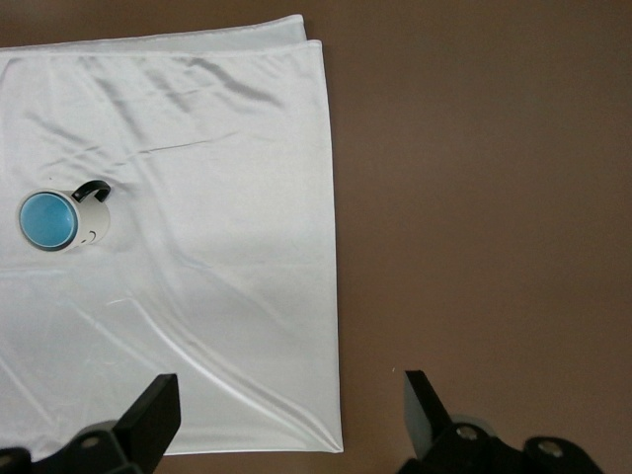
Q1. Does the mug measure less than 6cm from side to side? True or false?
A1. false

Q2. how far apart the mug at 57,221 and the black handle at 102,188
Use centimetres. Number only.
A2. 8.5

